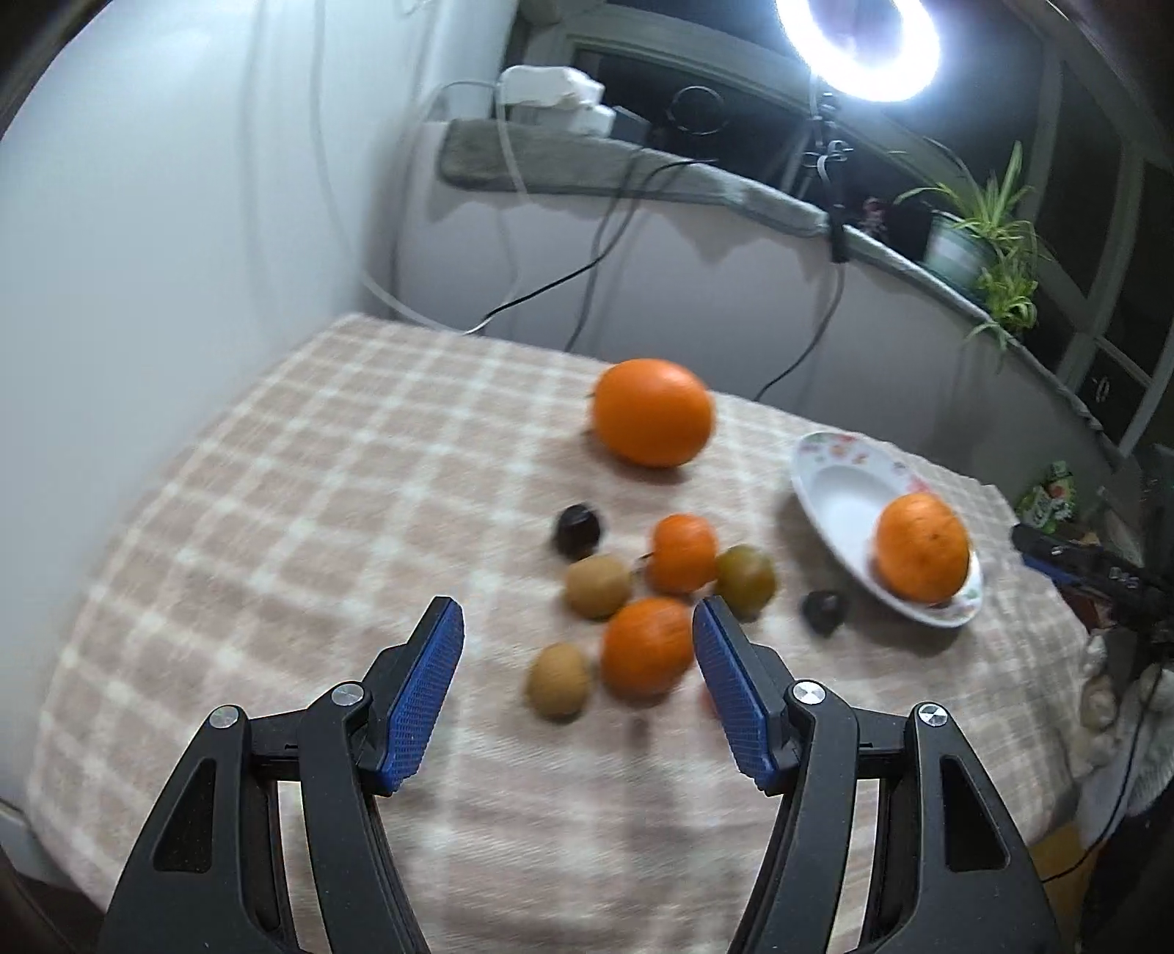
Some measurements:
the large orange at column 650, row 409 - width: 71 millimetres
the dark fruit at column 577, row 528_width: 22 millimetres
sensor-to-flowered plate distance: 299 millimetres
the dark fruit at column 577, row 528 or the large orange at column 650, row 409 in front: The dark fruit
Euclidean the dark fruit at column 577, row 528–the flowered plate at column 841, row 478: 220 millimetres
